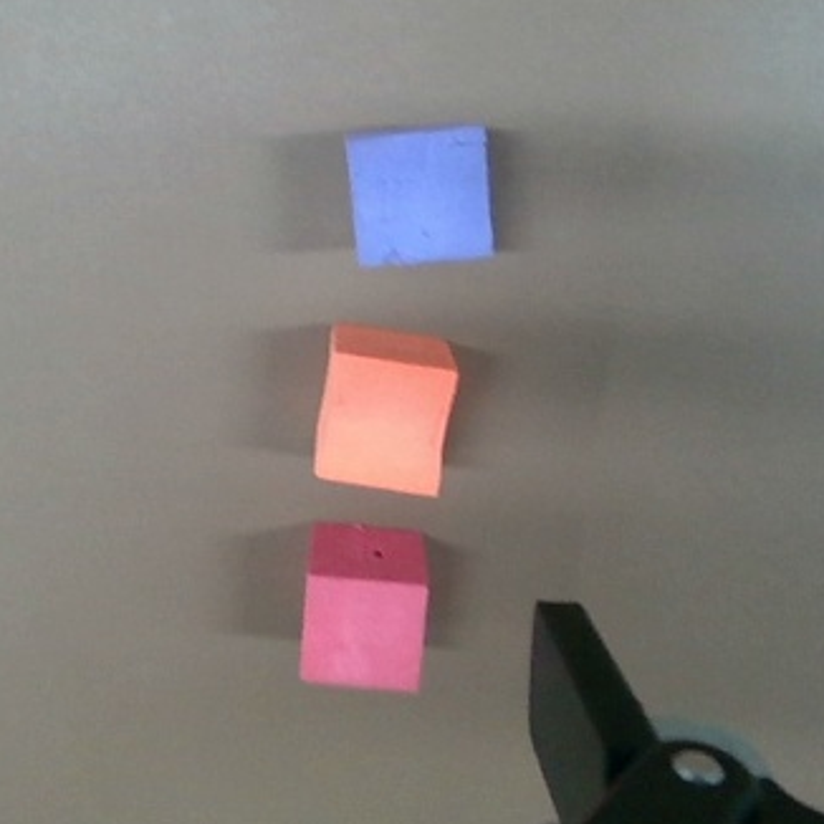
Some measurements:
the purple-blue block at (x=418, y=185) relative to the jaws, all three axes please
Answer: Right 6.0 cm / up 8.3 cm / forward 28.4 cm.
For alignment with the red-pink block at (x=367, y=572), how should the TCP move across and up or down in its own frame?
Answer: Right 4.0 cm / down 10.9 cm.
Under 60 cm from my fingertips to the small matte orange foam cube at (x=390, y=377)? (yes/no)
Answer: Yes.
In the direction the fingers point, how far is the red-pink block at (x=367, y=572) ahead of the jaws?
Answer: About 31.7 cm.
